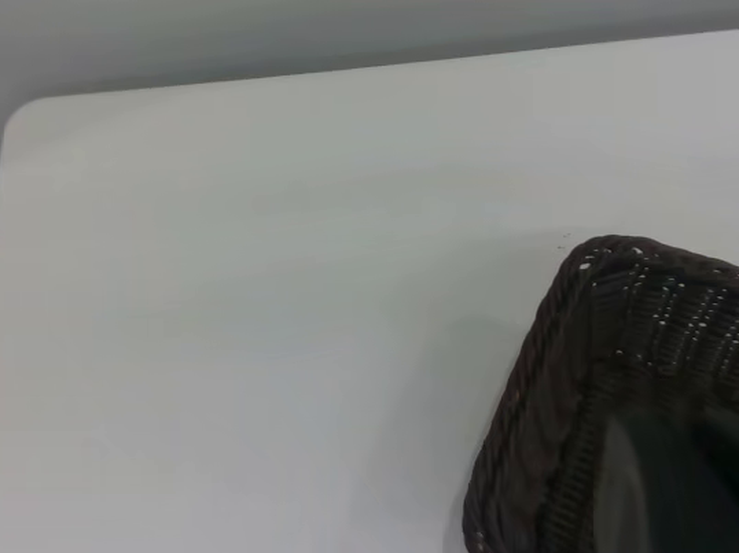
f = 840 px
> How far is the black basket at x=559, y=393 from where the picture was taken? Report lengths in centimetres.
49.1 cm
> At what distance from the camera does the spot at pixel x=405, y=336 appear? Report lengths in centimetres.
54.5 cm
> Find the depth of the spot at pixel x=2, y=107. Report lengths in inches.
28.8 in
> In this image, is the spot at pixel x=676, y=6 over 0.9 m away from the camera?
No
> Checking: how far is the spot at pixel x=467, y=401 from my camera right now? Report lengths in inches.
20.5 in
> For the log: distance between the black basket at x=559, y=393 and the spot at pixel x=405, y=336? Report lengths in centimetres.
10.6 cm
